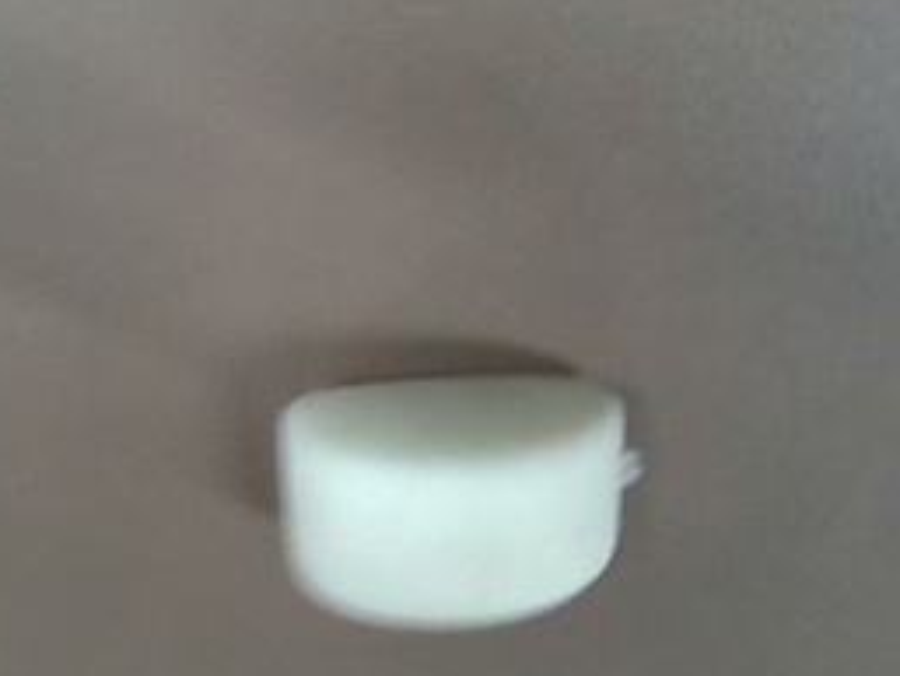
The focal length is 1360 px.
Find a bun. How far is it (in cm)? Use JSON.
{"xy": [457, 506], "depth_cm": 23.7}
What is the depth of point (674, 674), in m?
0.288
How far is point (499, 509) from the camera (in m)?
0.237
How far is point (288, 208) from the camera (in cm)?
25.1
